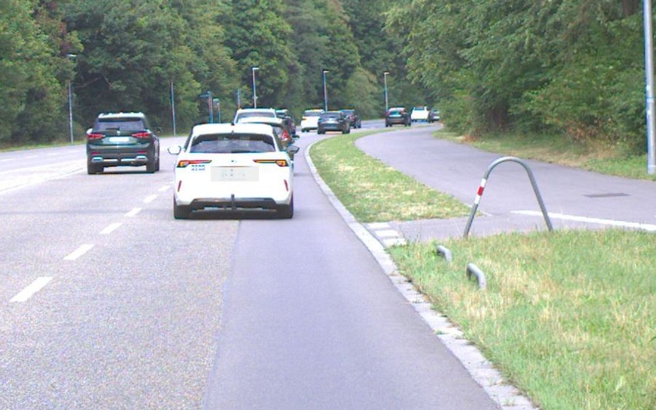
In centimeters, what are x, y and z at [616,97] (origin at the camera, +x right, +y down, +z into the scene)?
(738, -274, 6529)

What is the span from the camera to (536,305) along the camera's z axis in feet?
64.1

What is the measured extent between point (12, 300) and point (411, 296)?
342 centimetres

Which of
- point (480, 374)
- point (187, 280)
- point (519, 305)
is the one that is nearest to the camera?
point (480, 374)

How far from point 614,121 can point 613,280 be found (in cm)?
4525

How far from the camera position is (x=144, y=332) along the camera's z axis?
1861 centimetres

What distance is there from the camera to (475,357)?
1658 centimetres

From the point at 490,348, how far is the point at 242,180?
1949 centimetres

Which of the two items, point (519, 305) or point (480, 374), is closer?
point (480, 374)

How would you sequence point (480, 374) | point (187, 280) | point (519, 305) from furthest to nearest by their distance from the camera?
point (187, 280), point (519, 305), point (480, 374)

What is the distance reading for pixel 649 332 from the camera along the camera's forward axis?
17142mm

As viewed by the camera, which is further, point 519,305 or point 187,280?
point 187,280

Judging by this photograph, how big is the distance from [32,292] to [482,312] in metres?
5.28

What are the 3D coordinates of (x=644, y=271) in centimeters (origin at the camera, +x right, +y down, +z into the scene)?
(282, 59, 2280)

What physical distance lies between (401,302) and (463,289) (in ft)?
2.49

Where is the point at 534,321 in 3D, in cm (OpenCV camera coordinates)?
(149, 83, 1840)

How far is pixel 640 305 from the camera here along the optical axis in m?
19.9

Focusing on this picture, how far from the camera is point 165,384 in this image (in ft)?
49.3

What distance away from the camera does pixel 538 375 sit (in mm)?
14283

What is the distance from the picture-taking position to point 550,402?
1355 cm

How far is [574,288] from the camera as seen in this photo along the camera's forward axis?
21386 millimetres

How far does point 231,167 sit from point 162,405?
22.3m
